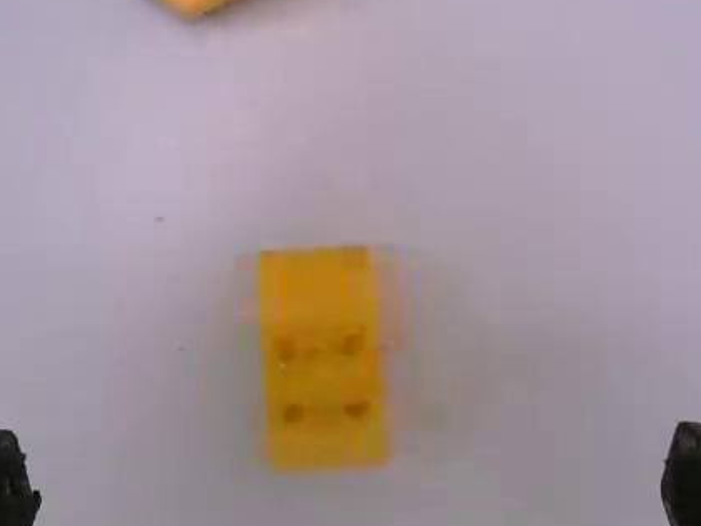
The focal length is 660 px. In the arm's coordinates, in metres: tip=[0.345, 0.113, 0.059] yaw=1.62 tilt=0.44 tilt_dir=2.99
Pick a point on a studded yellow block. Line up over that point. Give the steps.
Studded yellow block: at (319, 316)
Going straight down, the gripper lands at: (322, 356)
Error right in the image ≈ -0.001 m
Error up in the image ≈ 0.010 m
Image right, in the arm's axes = (cos(yaw), sin(yaw)) = (cos(1.62), sin(1.62)) = (-0.049, 0.999)
Image up, in the arm's axes = (-sin(yaw), cos(yaw)) = (-0.999, -0.049)
Move = error right × image right + error up × image up = -0.001 × (-0.049, 0.999) + 0.010 × (-0.999, -0.049) = (-0.010, -0.001) m
New position = tip + move = (0.345, 0.113) + (-0.010, -0.001) = (0.335, 0.112) m
Distance to move = √((-0.010)² + (-0.001)²) = 0.010 m
Already lined up (within 0.02 m)? 0.010 < 0.02, so yes
